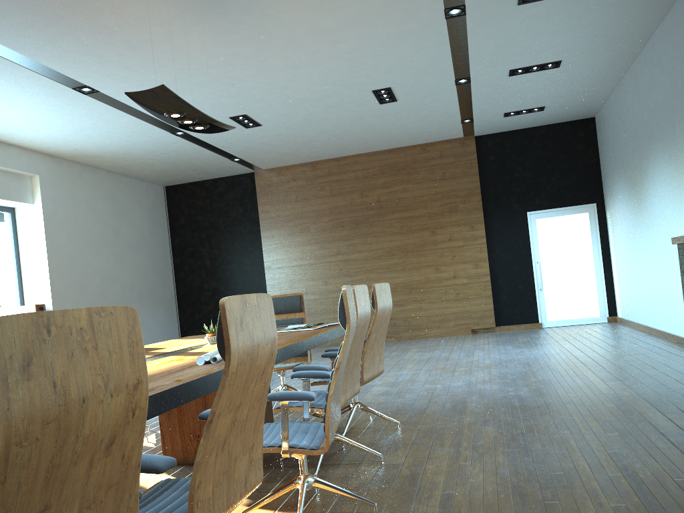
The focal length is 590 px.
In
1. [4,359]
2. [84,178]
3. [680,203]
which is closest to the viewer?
[4,359]

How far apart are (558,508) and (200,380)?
1.72m

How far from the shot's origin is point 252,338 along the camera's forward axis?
1953mm

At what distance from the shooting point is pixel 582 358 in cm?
695

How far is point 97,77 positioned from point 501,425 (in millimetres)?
5527

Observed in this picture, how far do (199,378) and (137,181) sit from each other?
10149 millimetres

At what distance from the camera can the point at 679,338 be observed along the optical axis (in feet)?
23.5

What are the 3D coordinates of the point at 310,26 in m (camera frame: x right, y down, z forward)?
(-0.31, -2.53, 5.82)

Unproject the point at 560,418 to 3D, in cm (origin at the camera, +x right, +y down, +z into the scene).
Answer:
(159, 98, 431)

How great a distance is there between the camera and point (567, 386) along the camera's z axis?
543cm

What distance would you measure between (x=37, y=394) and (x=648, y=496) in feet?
8.90

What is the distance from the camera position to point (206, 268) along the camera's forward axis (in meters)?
12.5

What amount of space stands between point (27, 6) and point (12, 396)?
5073 millimetres

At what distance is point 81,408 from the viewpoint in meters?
1.11

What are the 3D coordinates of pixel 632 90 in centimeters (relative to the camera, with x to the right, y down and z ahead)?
(398, -265, 810)

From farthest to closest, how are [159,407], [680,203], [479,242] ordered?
[479,242]
[680,203]
[159,407]

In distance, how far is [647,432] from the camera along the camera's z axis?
147 inches

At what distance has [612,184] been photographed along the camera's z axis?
32.4ft

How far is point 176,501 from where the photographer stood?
82.8 inches

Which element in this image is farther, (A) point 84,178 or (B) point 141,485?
(A) point 84,178

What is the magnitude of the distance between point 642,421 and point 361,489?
6.77 feet

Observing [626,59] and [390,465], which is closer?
[390,465]

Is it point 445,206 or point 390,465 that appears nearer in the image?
point 390,465
